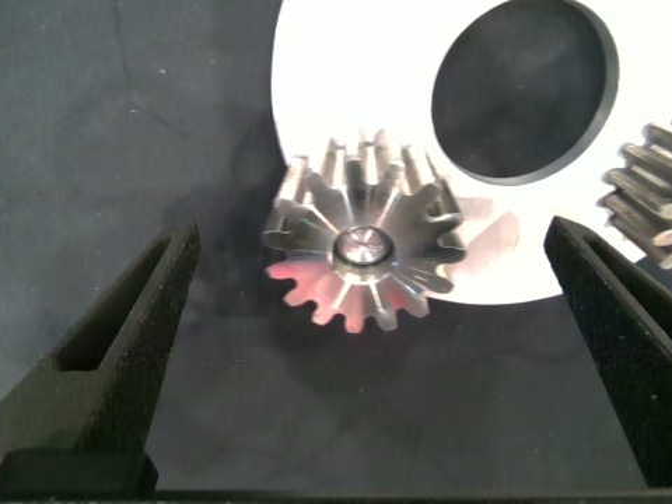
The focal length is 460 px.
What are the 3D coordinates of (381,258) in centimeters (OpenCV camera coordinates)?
(1.1, 0.2, 11.5)

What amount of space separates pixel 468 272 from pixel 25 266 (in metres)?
0.157

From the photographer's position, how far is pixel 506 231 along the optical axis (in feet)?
0.467

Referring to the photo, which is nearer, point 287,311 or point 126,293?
point 126,293

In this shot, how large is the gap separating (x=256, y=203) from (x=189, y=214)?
0.92 inches

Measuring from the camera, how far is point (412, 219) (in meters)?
0.106

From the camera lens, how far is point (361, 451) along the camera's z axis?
0.206 metres

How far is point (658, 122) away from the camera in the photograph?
0.125 metres

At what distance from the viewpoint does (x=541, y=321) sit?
16.9cm

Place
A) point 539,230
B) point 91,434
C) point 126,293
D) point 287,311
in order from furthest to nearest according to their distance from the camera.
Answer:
point 287,311
point 539,230
point 126,293
point 91,434

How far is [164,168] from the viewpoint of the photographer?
144 millimetres

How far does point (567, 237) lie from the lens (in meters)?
0.113

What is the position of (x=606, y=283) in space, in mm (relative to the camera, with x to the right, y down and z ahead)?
(57, 7, 96)

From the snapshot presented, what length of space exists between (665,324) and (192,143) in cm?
12.9

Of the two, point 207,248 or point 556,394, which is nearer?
point 207,248

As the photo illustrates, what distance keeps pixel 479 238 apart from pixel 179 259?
0.090m

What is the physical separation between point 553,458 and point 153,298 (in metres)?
0.195

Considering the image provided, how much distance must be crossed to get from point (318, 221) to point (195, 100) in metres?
0.059

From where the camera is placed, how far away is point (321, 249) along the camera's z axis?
0.366 ft

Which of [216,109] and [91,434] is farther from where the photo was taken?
[216,109]

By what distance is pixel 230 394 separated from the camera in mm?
192

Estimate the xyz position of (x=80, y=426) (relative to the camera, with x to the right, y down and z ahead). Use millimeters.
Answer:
(-37, 25, 65)

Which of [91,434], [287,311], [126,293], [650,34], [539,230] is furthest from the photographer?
[287,311]
